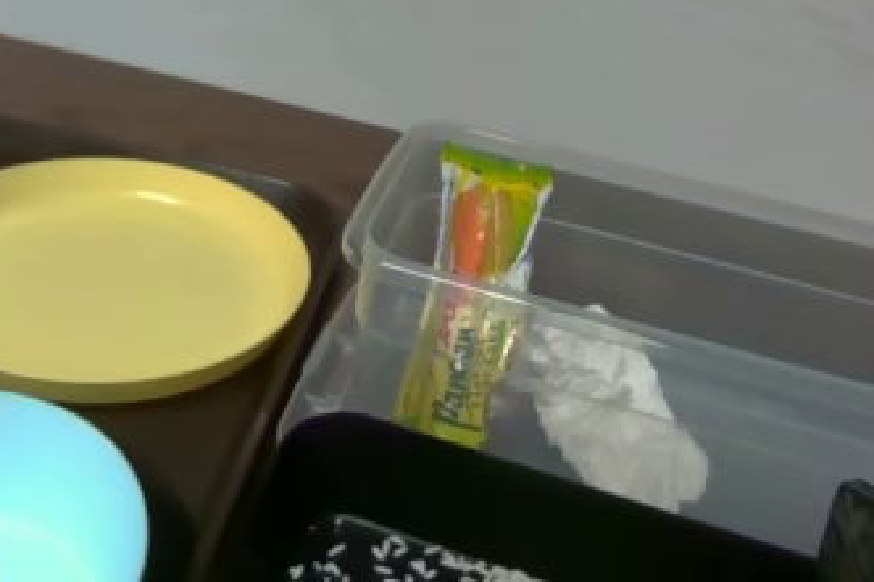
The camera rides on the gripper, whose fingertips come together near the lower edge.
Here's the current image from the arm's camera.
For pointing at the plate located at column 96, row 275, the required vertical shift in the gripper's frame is down.
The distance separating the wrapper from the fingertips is 0.215 m.
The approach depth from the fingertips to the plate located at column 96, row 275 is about 0.291 m.
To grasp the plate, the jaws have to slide left.
